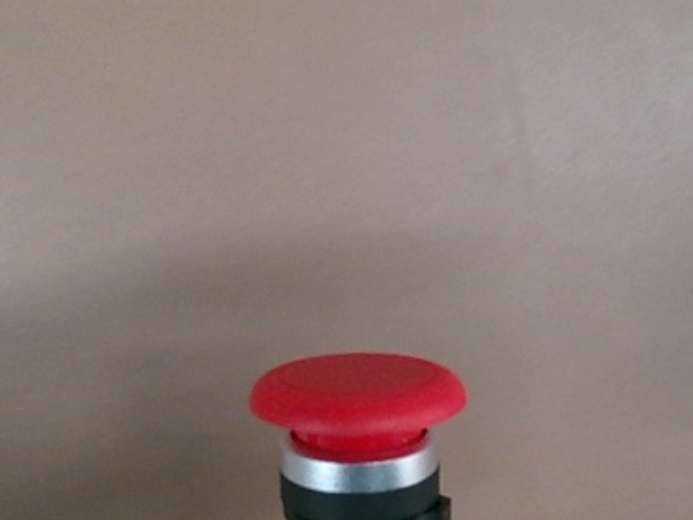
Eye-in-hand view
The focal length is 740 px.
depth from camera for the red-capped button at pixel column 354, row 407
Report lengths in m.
0.125 m

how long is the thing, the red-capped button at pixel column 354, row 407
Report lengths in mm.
38 mm

